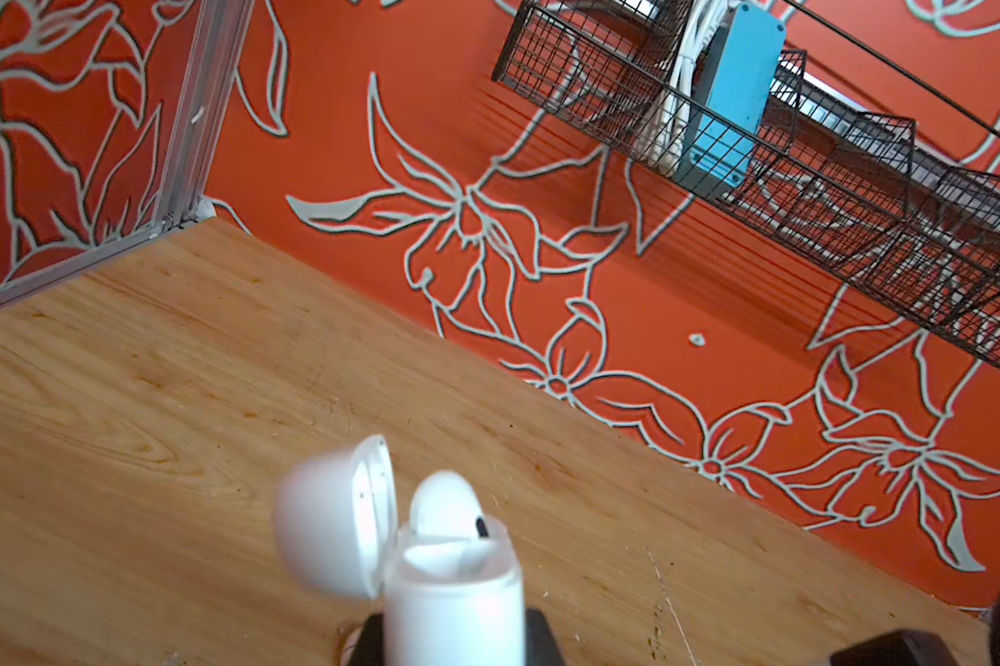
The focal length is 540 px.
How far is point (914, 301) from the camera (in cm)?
59.9
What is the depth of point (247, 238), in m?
0.628
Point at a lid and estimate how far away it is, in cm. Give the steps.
Location: (336, 505)
Edge pixels: (273, 517), (397, 517)
Size in pixels = 397 − 273 = 124 px
Actual size ≈ 2.0 cm
Distance from the camera = focal length × actual size ÷ size in pixels = 540 × 2.0 ÷ 124 = 8.7 cm
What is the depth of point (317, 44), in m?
0.581
